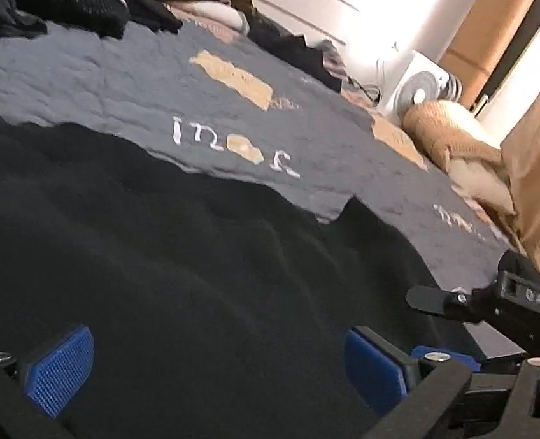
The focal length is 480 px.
Q1. Who is nearer to the camera, point (51,64) or point (181,408)?
A1. Point (181,408).

Q2. Judging by depth only, is point (139,66) nearer to the viewer than point (391,62)? (yes/no)
A2. Yes.

Q3. Need depth of point (216,100) from the camera. Roughly is fine.
A3. ~791 mm.

